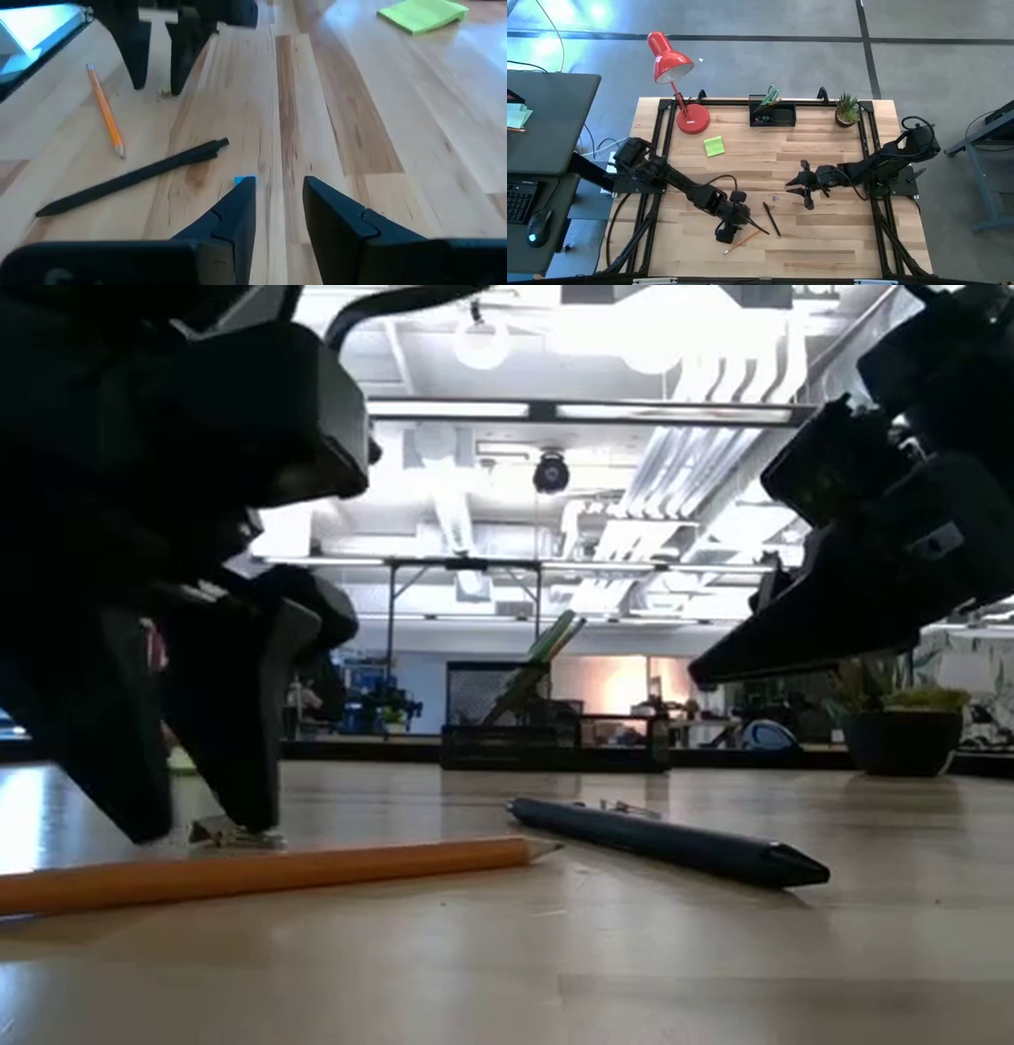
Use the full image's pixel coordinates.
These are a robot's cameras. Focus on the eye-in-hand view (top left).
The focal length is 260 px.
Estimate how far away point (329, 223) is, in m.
0.08
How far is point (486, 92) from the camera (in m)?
0.23
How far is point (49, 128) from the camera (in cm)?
25.3
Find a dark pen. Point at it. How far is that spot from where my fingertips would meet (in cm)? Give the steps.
Where the fingertips would meet: at (283, 187), depth ~ 10.9 cm
Dark pen: at (135, 178), depth ~ 19.5 cm
Ahead = object depth - fingertip depth = 19.5 - 10.9 = 8.6 cm
Right of the fingertips ~ -10.3 cm
Down from the fingertips ~ 0.8 cm
Total distance = sqrt(ahead**2 + right**2 + down**2) = sqrt(8.6**2 + (-10.3)**2 + 0.8**2) = 13.4 cm
